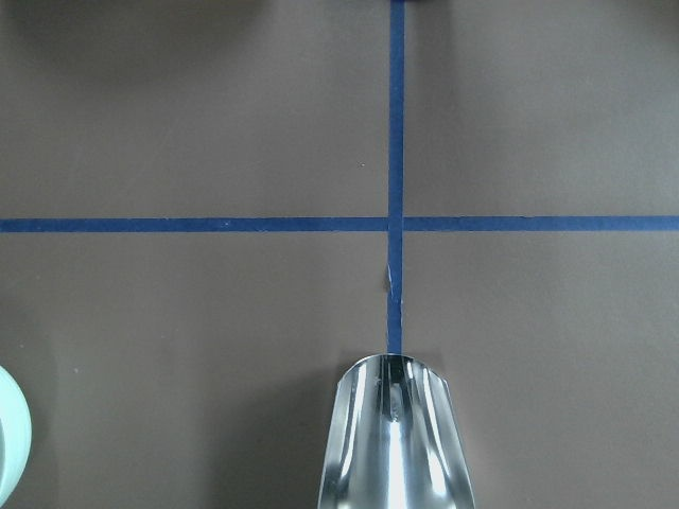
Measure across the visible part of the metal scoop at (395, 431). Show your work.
True size ≈ 8.3 cm
Endpoints: (330, 431), (456, 431)
Size in the image = 456 - 330 = 126 px
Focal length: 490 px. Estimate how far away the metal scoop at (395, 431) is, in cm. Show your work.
Depth = focal length · true size / size in the image = 490 · 8.3 / 126 = 32.3 cm
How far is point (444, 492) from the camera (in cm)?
31.1
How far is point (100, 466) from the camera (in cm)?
34.8
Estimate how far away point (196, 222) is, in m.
0.351
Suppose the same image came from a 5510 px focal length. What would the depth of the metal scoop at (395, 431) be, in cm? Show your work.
Depth = focal length · true size / size in the image = 5510 · 8.3 / 126 = 363.0 cm
